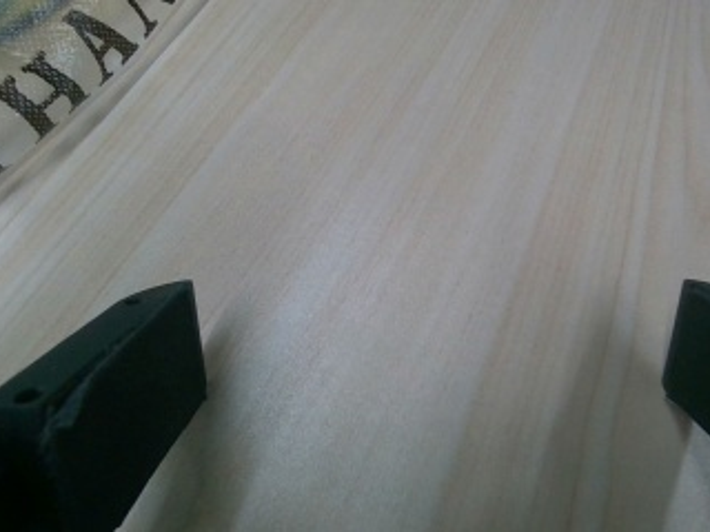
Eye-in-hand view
What's the distance to the spot at <167, 353> from the camera position?
7.4 centimeters
What's the distance to the spot at <626, 471> from the camera position?
8.8 centimeters
What's the distance to the spot at <622, 271> from the camera position?
10.6 centimeters
